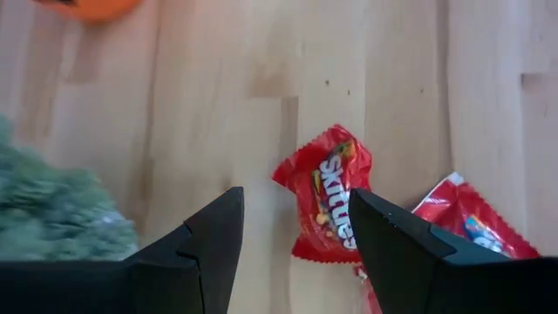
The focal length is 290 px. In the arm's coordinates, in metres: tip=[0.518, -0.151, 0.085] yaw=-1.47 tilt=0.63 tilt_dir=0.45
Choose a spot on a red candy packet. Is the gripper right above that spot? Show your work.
Red candy packet: at (330, 205)
Where the gripper would land: (318, 209)
Gap right in the image ≈ 0.006 m
Gap up in the image ≈ 0.001 m
Image right, in the arm's axes = (cos(yaw), sin(yaw)) = (cos(-1.47), sin(-1.47)) = (0.101, -0.995)
Image up, in the arm's axes = (-sin(yaw), cos(yaw)) = (0.995, 0.101)
Move = gap right · image right + gap up · image up = 0.006 · (0.101, -0.995) + 0.001 · (0.995, 0.101) = (0.002, -0.006) m
New position = tip + move = (0.518, -0.151) + (0.002, -0.006) = (0.520, -0.157) m
Length of the move = √(0.002² + (-0.006)²) = 0.006 m
Lined up (within 0.02 m)? 0.006 < 0.02, so yes
